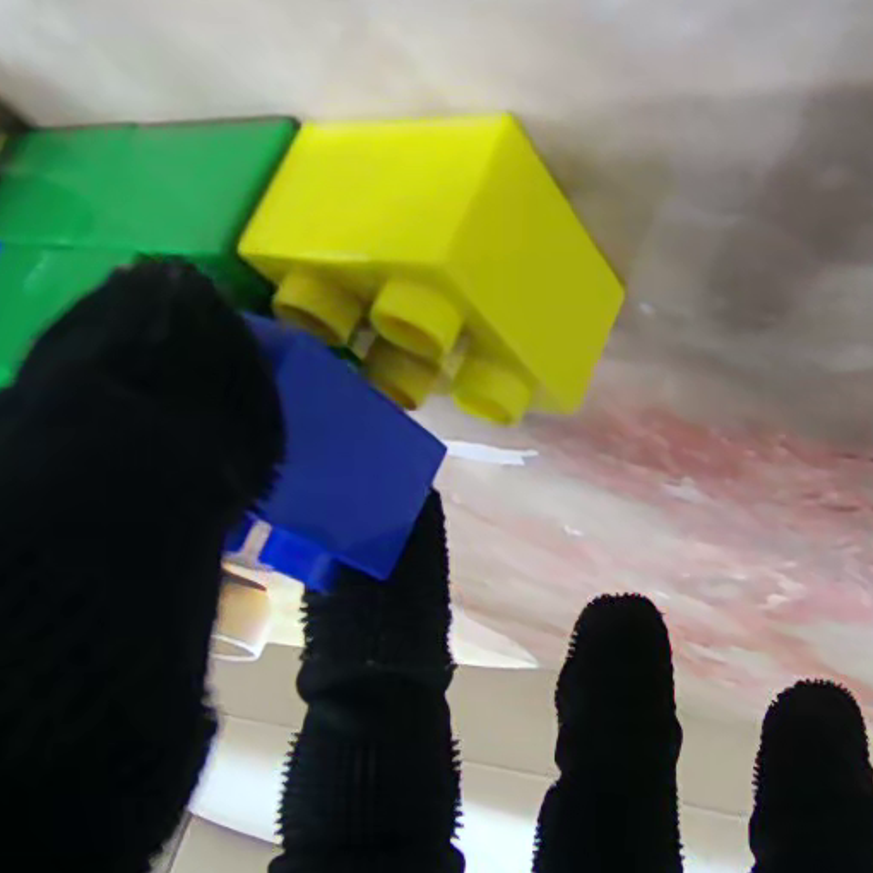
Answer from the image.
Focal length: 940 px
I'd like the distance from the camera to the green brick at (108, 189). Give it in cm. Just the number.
12.8
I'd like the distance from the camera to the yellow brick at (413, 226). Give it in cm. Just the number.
10.1
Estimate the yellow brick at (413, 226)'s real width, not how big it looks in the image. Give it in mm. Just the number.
45
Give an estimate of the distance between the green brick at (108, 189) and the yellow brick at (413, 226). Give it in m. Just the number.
0.056
